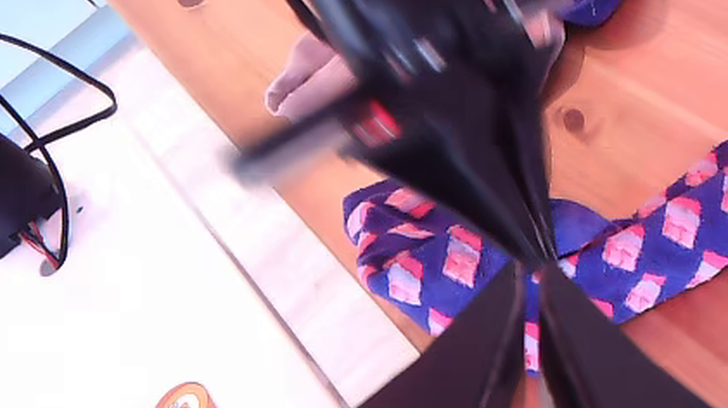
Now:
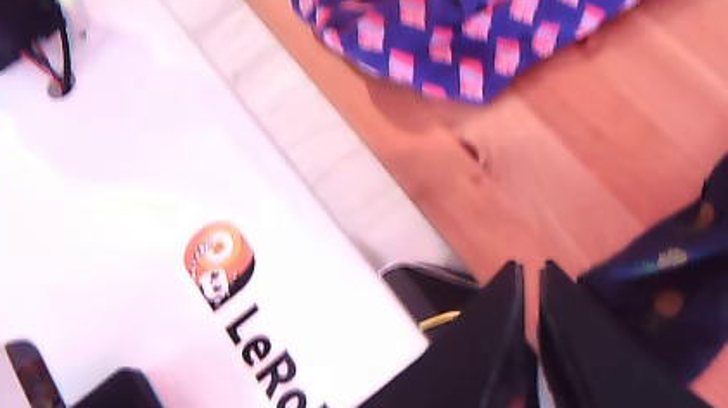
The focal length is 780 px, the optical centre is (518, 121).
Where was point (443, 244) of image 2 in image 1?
hidden
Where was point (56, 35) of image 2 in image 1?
[57, 216]
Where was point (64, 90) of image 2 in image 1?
[57, 267]
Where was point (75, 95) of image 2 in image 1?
[66, 269]
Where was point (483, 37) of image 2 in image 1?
hidden
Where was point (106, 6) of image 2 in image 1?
[108, 179]
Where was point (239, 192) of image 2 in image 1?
[213, 346]
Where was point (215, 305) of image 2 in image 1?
out of view
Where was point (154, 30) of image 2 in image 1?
[150, 193]
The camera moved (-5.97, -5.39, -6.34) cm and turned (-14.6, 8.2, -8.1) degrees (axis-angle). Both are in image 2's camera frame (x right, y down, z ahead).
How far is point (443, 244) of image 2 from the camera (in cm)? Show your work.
Same point in image 1: hidden, so can't triangulate
Depth by eye ~ 44.7 cm
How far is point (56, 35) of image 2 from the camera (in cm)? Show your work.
Same point in image 1: (57, 216)
Lens distortion: small
With the camera's turn undone = (57, 216) rotated by (14.6, -8.2, 8.1) degrees = (-112, -67)
Shift in x = -112 - 56 = -168 px
Pixels from centre = -112 - 518 = -630 px
Depth = (focal length * move right - pixels from centre * move ahead) / shift = (780 * (-5.97) - (-630) * (-6.34)) / (-168) = (-4656.6 - 3994.2) / (-168) = -8650.8 / (-168) = 51.5 cm
